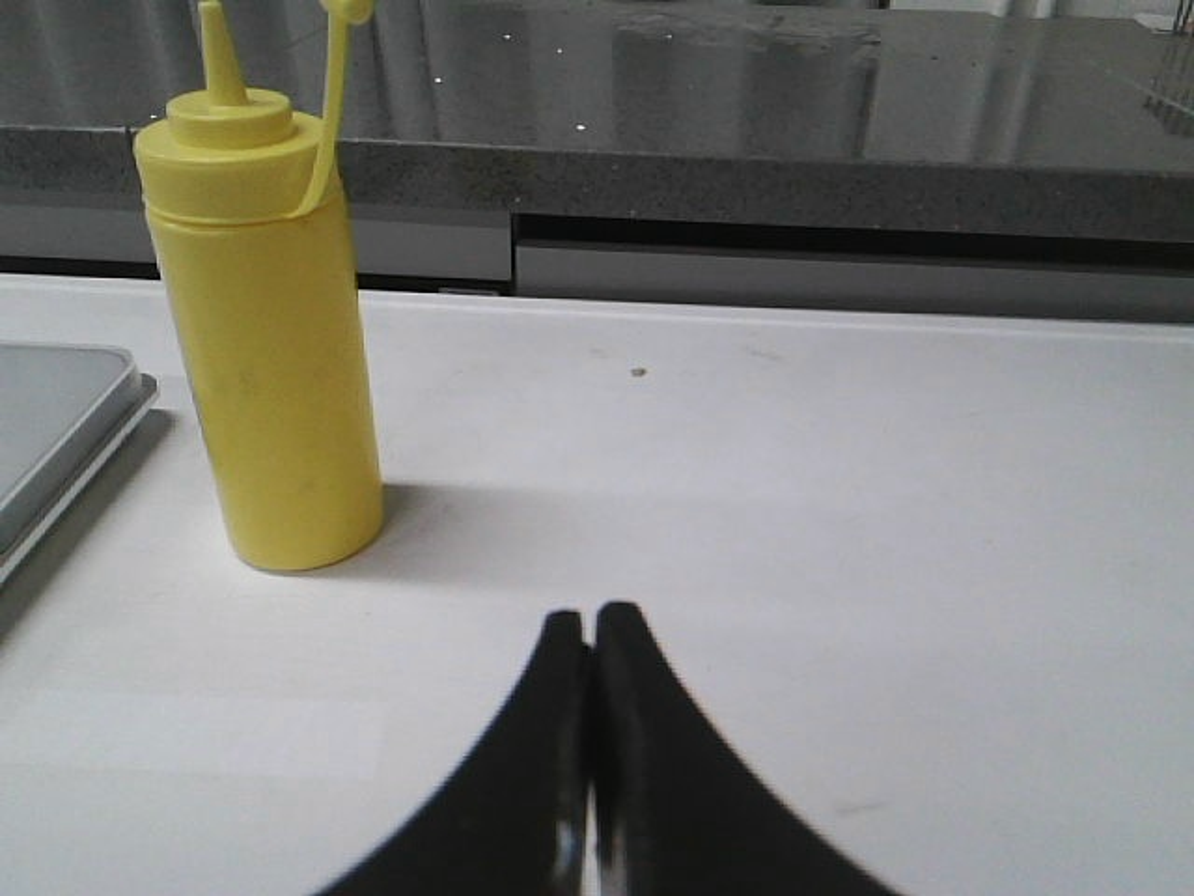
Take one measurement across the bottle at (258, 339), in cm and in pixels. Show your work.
Actual size ≈ 17.5 cm
Edge pixels: (253, 89), (263, 569)
Size in the image = √((263 − 253)² + (569 − 89)²) = 480 px
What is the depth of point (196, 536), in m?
0.379
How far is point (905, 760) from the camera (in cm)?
29.3
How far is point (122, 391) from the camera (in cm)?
41.4
